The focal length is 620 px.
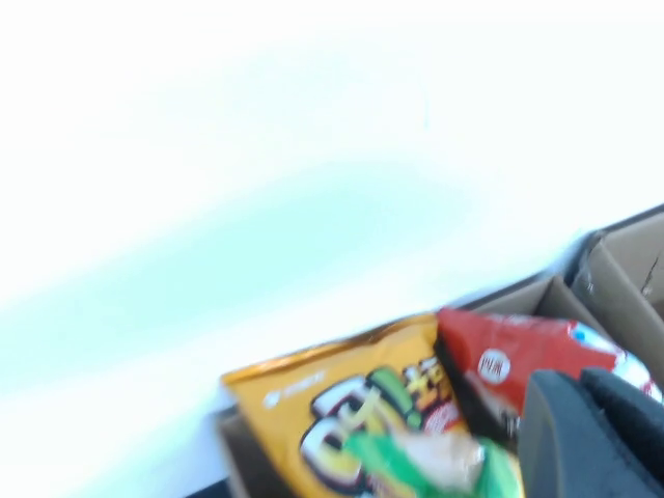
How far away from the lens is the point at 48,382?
0.370 meters

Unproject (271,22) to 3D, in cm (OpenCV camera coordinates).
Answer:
(-2.3, -9.4, 25.1)

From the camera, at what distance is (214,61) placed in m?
0.254

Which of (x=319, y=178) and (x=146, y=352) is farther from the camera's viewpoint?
(x=146, y=352)

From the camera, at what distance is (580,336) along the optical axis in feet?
1.345

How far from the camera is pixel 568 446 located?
0.276ft

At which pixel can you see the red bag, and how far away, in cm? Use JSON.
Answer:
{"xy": [508, 358], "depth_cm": 42.2}

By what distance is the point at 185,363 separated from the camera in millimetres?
416

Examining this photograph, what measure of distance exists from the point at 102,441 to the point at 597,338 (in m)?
0.349

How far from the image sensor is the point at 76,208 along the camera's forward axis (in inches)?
11.04

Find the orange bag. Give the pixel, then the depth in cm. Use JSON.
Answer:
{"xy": [332, 406], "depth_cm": 40.8}

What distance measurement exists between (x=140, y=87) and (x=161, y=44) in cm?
2.0

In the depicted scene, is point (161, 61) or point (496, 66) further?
point (496, 66)

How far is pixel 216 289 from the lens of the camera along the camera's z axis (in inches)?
14.51

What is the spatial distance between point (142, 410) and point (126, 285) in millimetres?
143

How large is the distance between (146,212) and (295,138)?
79 mm

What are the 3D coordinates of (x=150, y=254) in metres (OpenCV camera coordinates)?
(-0.091, -0.001, 0.323)

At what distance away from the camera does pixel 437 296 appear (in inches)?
19.34

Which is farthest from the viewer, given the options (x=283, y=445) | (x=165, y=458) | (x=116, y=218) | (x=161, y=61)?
(x=165, y=458)
